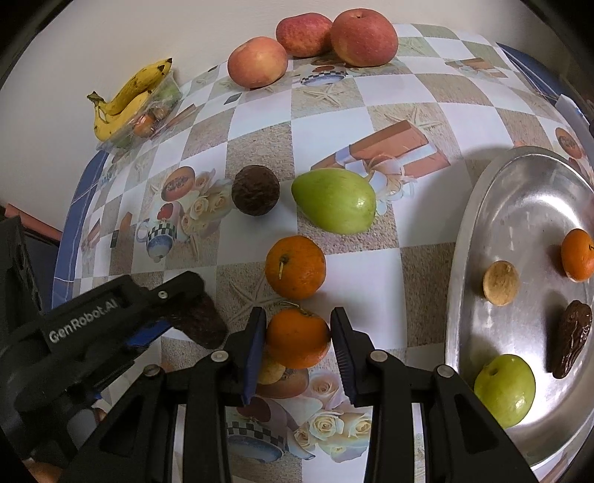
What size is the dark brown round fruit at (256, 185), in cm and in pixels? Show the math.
True size ≈ 3.6 cm
Endpoints: (247, 214), (264, 165)
Apparent size = √((264 − 247)² + (214 − 165)²) = 52 px
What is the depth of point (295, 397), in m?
0.13
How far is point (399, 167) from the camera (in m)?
0.14
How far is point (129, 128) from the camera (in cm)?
26.0
